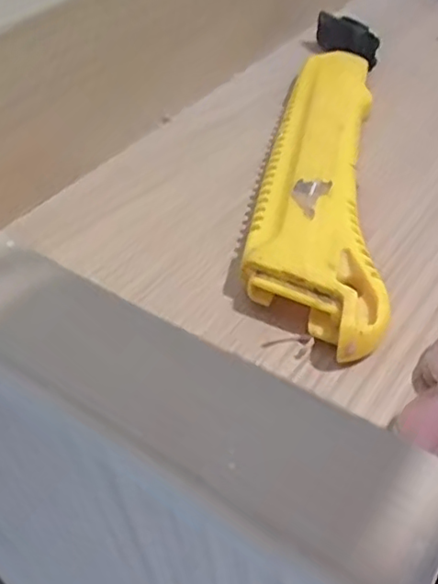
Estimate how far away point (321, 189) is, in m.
0.190
